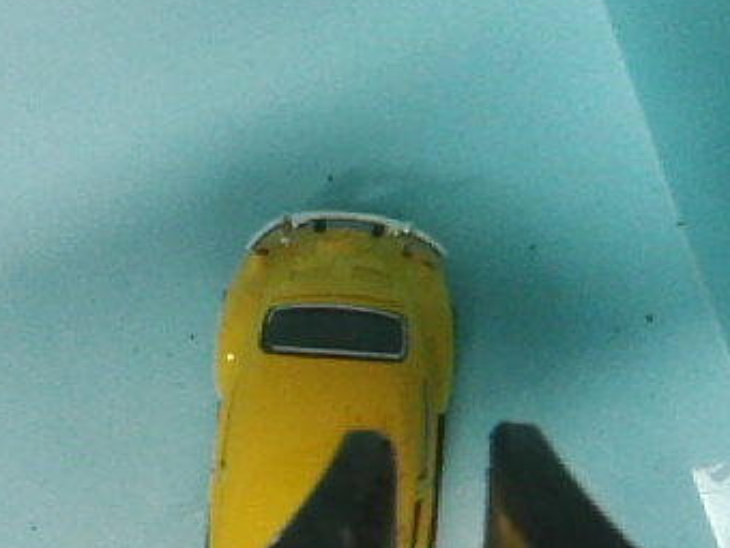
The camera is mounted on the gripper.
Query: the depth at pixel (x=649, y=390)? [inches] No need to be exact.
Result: 9 inches
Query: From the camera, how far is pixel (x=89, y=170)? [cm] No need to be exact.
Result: 22 centimeters
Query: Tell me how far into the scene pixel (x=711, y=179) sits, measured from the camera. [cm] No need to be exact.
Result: 21 centimeters
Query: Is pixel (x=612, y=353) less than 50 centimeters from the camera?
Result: yes
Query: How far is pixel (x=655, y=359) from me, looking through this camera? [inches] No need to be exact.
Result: 9 inches
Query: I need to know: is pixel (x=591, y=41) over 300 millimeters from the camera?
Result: no
